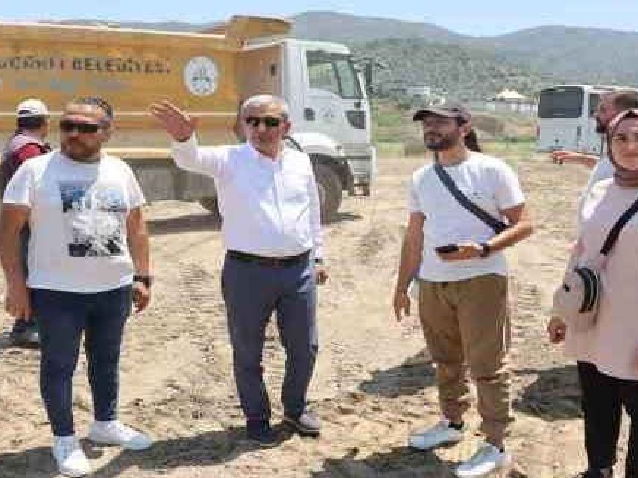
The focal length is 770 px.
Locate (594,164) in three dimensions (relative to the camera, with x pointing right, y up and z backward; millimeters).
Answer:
(1453, 393, -4158)

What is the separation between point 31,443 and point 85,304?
36.8 inches

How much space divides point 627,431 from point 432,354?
117cm

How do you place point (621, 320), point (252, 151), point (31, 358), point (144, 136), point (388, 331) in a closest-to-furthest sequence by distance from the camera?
point (621, 320) → point (252, 151) → point (31, 358) → point (388, 331) → point (144, 136)

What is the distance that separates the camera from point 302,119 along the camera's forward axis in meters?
10.6

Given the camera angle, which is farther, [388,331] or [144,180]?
[144,180]

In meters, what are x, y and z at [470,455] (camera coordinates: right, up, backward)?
(0.71, -1.01, -3.64)

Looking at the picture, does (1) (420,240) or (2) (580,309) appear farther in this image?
(1) (420,240)

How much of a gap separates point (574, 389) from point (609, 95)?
1746 millimetres

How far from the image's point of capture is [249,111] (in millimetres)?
3428

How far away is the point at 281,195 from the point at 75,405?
1777mm

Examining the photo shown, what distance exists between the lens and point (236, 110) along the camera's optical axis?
10388 millimetres

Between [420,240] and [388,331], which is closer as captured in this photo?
[420,240]

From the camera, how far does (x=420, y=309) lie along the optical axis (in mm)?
3454

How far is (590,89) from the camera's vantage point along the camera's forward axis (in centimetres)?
2680

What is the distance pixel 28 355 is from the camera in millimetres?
5010

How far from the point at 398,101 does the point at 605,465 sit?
59.7m

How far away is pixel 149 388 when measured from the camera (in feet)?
15.1

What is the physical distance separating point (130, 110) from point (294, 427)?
21.6 ft

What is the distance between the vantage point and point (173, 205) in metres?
12.8

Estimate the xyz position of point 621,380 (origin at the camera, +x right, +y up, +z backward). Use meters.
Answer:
(1.13, -0.53, -2.96)

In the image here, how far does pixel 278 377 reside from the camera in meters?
4.78

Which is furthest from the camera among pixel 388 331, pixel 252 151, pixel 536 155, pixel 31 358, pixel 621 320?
pixel 536 155
